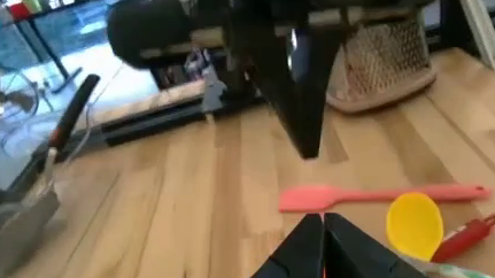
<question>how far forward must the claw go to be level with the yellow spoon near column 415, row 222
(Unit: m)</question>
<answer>About 0.170 m.</answer>
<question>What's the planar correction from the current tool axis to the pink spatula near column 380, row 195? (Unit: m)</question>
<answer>0.080 m to the right, 0.101 m down.</answer>
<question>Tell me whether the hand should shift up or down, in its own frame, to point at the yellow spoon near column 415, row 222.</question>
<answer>Down.</answer>
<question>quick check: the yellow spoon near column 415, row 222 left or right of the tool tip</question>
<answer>Right.</answer>
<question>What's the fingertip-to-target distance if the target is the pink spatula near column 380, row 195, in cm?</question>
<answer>About 27.8 cm.</answer>
